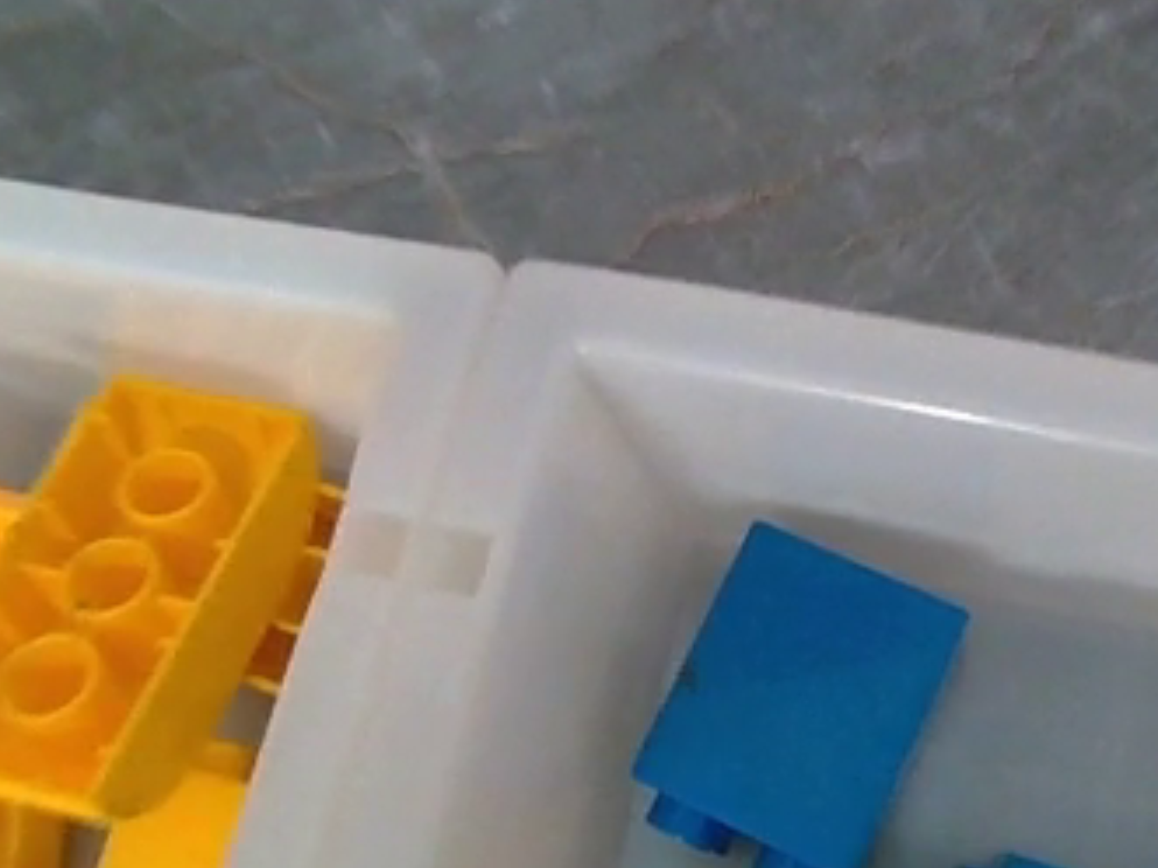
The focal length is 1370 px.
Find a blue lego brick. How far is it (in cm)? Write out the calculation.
Pixel: (778, 747)
Edge pixels: (738, 839), (860, 564)
Size in the image = √((860 - 738)² + (839 - 564)²) = 301 px
Actual size ≈ 4.0 cm
Distance = focal length · actual size / size in the image = 1370 · 4.0 / 301 = 18.2 cm
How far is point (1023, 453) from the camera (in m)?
0.145
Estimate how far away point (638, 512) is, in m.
0.176
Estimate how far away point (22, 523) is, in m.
0.188
